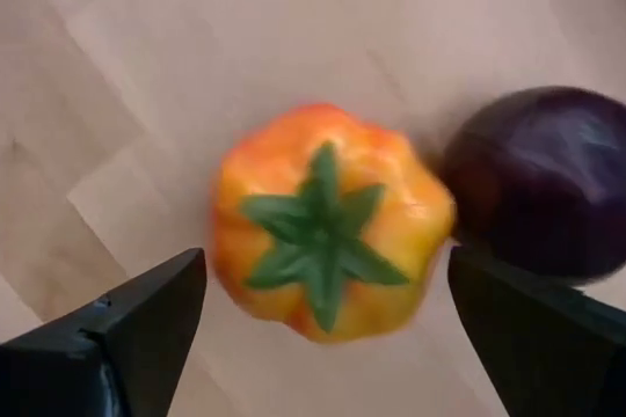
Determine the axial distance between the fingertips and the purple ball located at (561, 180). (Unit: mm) That'd be 8 millimetres.
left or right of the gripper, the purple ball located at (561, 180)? Right, no doubt.
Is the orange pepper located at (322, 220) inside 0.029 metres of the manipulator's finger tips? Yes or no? yes
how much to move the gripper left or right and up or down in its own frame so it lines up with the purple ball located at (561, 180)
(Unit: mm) The gripper should go 69 millimetres to the right and 26 millimetres up.
